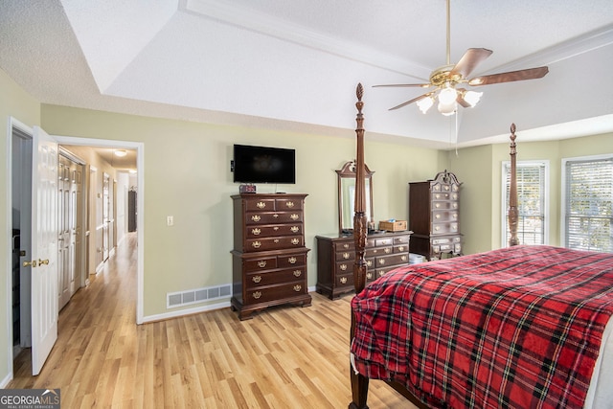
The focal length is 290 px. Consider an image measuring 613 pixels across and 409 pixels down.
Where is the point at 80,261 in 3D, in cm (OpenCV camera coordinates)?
(-355, 89, 453)

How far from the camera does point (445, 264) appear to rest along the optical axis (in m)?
1.98

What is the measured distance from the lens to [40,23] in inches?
63.3

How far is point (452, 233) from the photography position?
16.9 feet

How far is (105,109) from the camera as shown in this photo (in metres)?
3.08

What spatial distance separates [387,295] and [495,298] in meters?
0.55

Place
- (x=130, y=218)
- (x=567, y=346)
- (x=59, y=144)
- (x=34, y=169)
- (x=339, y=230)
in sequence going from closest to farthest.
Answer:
(x=567, y=346) → (x=34, y=169) → (x=59, y=144) → (x=339, y=230) → (x=130, y=218)

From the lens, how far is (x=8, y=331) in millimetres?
2164

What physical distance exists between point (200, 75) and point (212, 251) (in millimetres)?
2059

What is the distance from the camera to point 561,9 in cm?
253

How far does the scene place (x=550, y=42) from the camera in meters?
3.10

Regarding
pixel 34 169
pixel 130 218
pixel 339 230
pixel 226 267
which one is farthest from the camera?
pixel 130 218

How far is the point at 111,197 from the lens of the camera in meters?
7.65

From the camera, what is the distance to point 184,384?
2.18m

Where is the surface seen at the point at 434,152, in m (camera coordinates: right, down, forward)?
(2.52, -1.02, 5.68)

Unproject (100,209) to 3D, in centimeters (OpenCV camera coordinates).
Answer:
(-428, 10, 597)

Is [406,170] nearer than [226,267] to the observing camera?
No

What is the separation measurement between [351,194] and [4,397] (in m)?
4.14

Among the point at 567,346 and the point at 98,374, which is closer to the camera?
the point at 567,346

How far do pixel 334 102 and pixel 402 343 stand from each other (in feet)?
9.67

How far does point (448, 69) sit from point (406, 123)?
2.18 metres

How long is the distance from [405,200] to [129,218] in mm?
11369

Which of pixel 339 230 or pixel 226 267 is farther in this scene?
pixel 339 230
